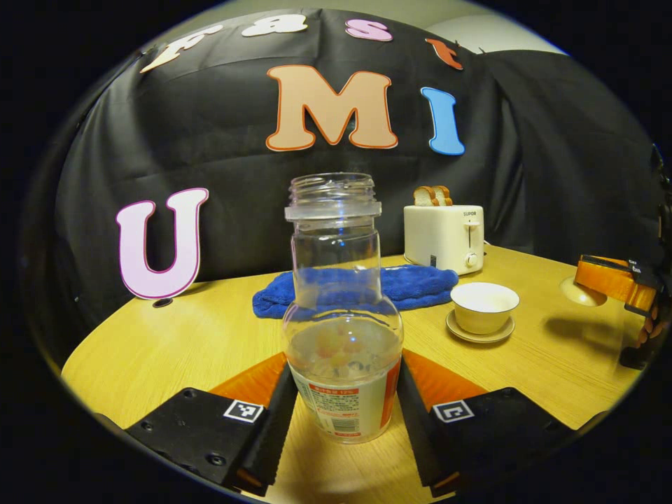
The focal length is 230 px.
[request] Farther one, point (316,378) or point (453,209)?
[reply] point (453,209)
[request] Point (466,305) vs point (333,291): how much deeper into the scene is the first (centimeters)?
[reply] 13.2 cm
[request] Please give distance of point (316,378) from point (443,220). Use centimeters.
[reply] 38.1 cm
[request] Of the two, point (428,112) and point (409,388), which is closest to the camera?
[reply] point (409,388)
